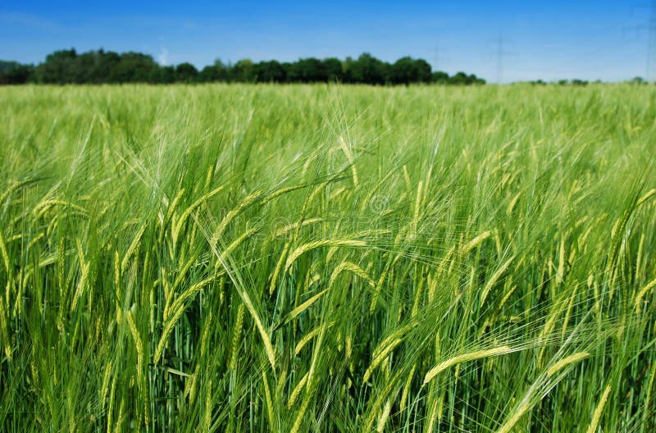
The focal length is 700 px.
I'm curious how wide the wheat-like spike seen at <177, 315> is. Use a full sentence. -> The wheat-like spike seen at <177, 315> is roughly 1.0 cm across.
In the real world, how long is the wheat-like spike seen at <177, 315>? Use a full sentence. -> The longest side of the wheat-like spike seen at <177, 315> is approximately 9.0 cm.
